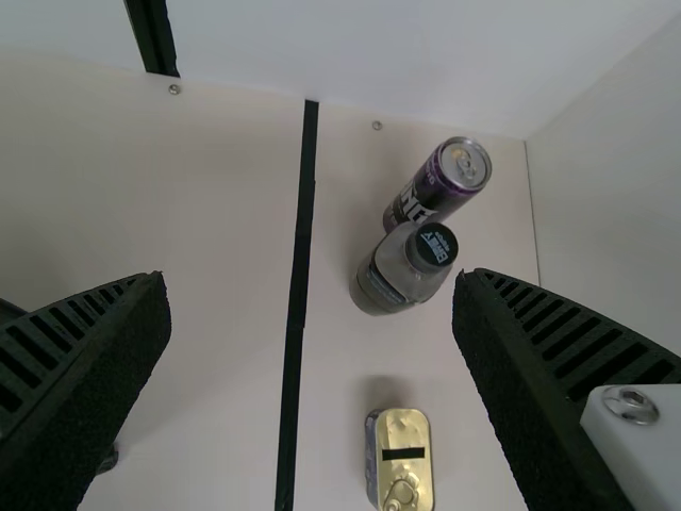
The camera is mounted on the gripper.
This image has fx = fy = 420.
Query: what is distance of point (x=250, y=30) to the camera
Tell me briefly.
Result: Around 440 millimeters.
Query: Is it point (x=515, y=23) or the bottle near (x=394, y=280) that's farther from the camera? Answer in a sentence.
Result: It's point (x=515, y=23).
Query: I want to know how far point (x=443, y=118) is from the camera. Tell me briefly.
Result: Somewhere near 567 millimeters.
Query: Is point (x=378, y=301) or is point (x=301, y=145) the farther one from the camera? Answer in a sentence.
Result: I think point (x=301, y=145).
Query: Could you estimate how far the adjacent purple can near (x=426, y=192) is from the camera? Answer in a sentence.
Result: The camera is 403 millimeters from the adjacent purple can near (x=426, y=192).
